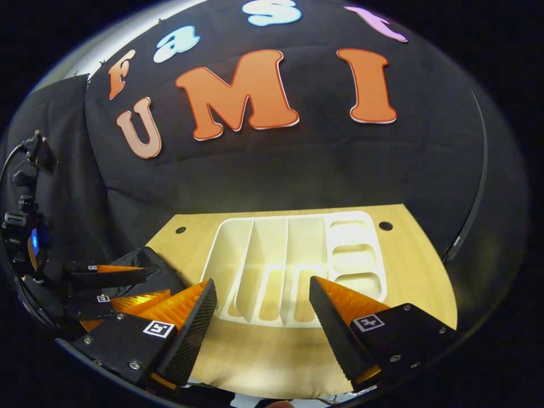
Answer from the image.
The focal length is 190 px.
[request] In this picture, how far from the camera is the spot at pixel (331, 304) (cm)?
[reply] It's roughly 10.0 centimetres from the lens.
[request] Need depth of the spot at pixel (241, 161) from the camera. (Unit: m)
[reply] The spot at pixel (241, 161) sits about 0.560 metres away.
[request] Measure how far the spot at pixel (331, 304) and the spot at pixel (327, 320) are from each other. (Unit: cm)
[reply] Around 1.5 centimetres.
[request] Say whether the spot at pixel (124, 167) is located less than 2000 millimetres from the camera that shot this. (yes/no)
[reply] Yes.
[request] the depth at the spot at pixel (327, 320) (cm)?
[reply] Approximately 9.6 centimetres.
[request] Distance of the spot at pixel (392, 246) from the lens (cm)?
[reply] Roughly 45.9 centimetres.
